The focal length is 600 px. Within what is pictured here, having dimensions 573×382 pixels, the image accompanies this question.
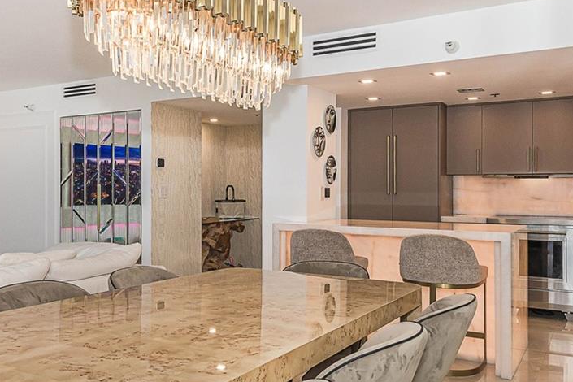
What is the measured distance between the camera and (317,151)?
559cm

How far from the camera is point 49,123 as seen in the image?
6.73 meters

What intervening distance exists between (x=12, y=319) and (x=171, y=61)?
1233 millimetres

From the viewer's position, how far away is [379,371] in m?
1.62

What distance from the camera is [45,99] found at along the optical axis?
674 centimetres

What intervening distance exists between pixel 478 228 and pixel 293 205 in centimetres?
147

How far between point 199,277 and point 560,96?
483cm

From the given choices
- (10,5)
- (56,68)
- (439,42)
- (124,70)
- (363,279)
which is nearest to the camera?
(124,70)

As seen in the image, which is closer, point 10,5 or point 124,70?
point 124,70

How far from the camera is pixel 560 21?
166 inches

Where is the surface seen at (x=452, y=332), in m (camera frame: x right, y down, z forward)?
(0.55, 0.48, 2.21)

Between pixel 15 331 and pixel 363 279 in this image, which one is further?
pixel 363 279

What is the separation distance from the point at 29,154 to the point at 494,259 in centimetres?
515

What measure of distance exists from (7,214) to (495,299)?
5.46 m

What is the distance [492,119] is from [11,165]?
5.57 m

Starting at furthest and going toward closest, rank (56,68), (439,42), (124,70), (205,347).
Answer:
(56,68), (439,42), (124,70), (205,347)

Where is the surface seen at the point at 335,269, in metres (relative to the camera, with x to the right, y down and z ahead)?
(0.26, 0.46, 3.64)

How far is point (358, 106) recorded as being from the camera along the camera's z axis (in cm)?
702

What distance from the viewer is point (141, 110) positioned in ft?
20.6

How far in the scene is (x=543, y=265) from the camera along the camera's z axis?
6486 millimetres

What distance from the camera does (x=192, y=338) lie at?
1.81 m

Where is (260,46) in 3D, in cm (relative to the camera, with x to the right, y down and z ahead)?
(-13, -64, 270)

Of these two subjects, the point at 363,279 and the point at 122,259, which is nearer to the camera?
the point at 363,279
